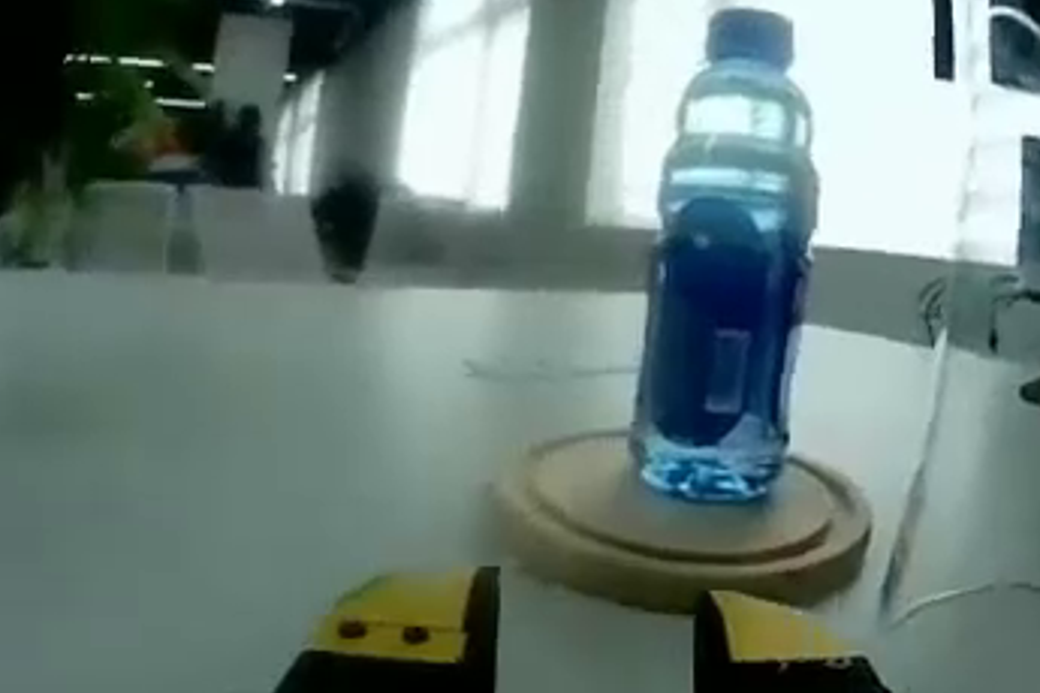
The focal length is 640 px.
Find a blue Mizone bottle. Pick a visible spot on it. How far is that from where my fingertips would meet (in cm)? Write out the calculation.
Where the fingertips would meet: pixel (602, 551), depth ≈ 12.4 cm
Blue Mizone bottle: pixel (740, 182), depth ≈ 24.3 cm
Forward = object depth - fingertip depth = 24.3 - 12.4 = 11.9 cm
Right of the fingertips ≈ 5.1 cm
Down from the fingertips ≈ -9.8 cm
Total distance = √(forward² + right² + down²) = √(11.9² + 5.1² + (-9.8)²) = 16.2 cm
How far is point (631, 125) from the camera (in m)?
2.301
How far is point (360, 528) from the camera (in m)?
0.237
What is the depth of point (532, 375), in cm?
58.0
